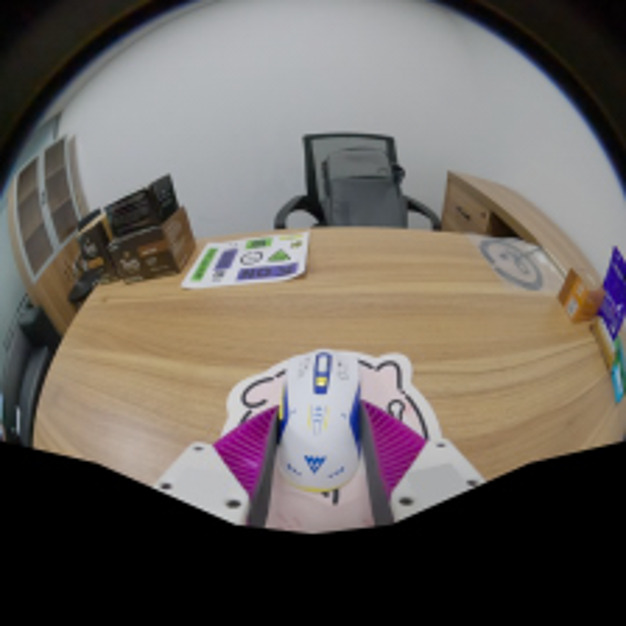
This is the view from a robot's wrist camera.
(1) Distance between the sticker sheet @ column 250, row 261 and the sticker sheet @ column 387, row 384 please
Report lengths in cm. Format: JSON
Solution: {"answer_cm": 28.4}
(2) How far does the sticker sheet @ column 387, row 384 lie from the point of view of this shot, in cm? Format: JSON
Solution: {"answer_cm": 21.6}
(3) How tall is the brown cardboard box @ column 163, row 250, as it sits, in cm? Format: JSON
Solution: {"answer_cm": 9.1}
